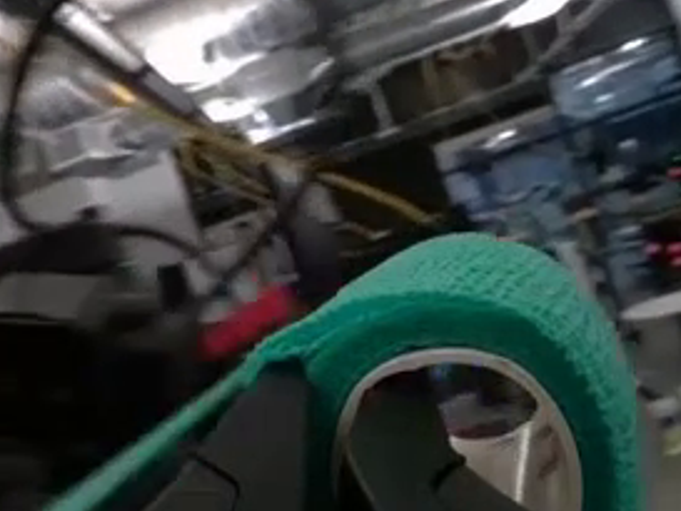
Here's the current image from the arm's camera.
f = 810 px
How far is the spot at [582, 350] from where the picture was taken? About 0.099 m
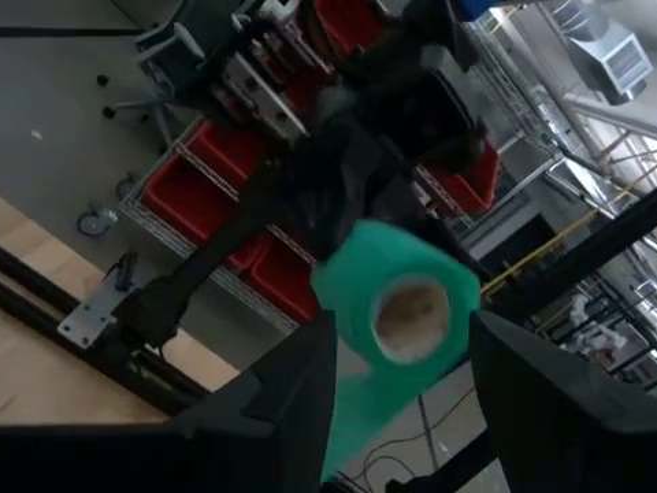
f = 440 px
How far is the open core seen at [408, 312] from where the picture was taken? About 0.169 m
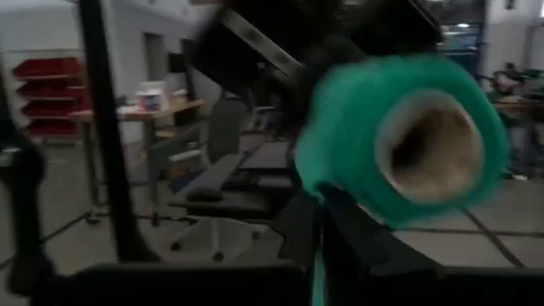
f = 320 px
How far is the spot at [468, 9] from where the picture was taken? About 4.611 m
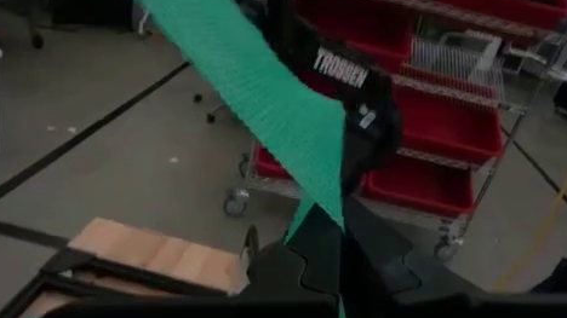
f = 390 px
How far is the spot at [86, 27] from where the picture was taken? About 4.413 m
